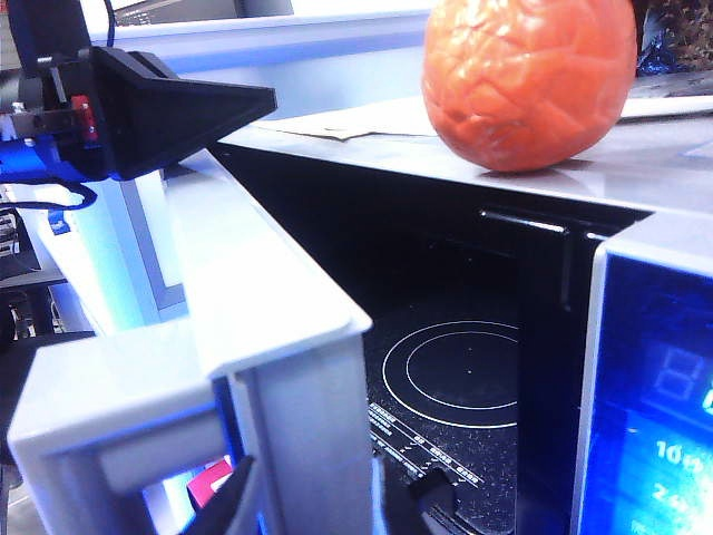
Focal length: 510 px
Guess how far the orange seen at 529,78 is from the lens. 14.1 cm.
So how far away from us is the surface at 165,78 in this picture? 22.9 cm.
What is the depth value of the surface at 546,88? 14.1 cm.
Say the depth of the surface at 440,100. 16.1 cm.
Are the camera and the surface at 534,98 less than 30 cm apart? Return a boolean. True
